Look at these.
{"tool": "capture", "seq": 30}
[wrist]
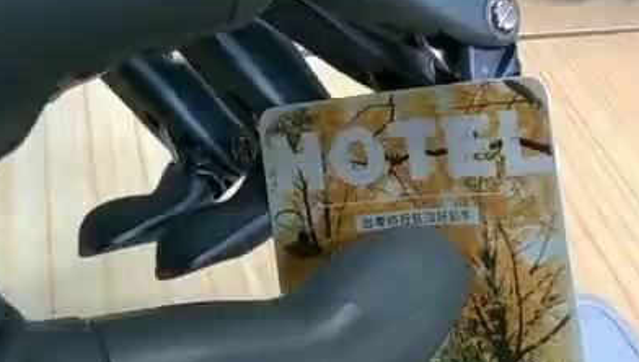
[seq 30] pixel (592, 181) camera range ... 25 centimetres.
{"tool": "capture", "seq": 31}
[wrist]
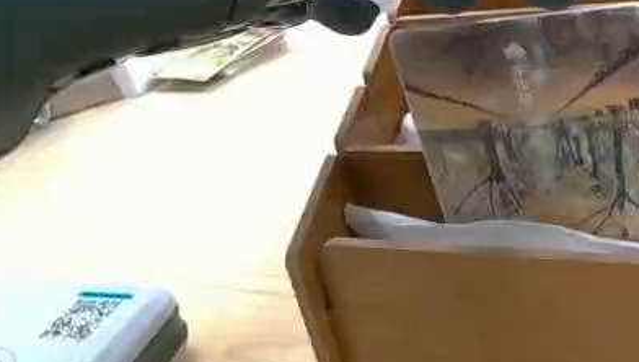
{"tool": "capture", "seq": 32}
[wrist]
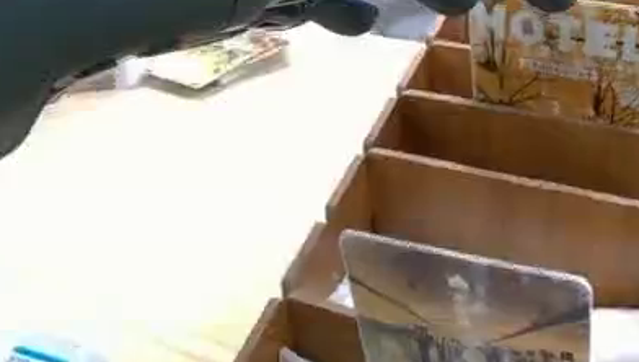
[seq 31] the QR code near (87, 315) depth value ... 24 centimetres.
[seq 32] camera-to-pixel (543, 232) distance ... 19 centimetres.
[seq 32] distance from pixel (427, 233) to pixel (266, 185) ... 22 centimetres.
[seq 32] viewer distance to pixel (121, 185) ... 43 centimetres.
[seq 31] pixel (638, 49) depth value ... 12 centimetres.
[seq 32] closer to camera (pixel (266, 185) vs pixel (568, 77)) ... Pixel (568, 77).
